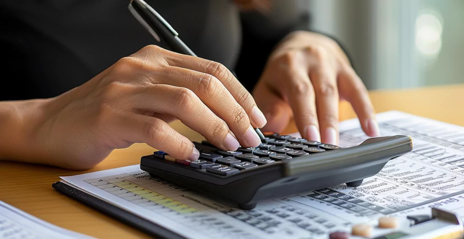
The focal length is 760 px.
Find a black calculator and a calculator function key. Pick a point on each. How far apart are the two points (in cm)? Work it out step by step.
Black calculator: pixel (275, 166), depth ≈ 46.6 cm
Calculator function key: pixel (222, 170), depth ≈ 50.1 cm
Difference across the image ≈ 3.4 cm
Depth difference = 50.1 − 46.6 = 3.5 cm
Total distance = √(difference across the image² + depth difference²) = √(3.4² + 3.5²) = 4.9 cm
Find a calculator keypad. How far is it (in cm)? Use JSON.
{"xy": [249, 156], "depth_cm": 53.9}
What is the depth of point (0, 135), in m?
0.646
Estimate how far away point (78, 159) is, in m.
0.603
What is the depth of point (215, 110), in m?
0.580
